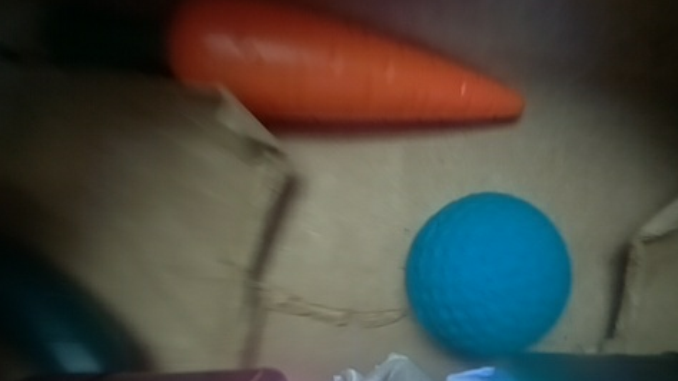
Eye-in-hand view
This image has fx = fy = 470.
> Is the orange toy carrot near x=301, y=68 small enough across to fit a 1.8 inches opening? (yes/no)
Yes.
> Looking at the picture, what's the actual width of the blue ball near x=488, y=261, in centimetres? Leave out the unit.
3.7
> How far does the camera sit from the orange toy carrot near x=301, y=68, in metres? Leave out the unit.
0.120
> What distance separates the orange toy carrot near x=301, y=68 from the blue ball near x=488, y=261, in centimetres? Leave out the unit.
6.7
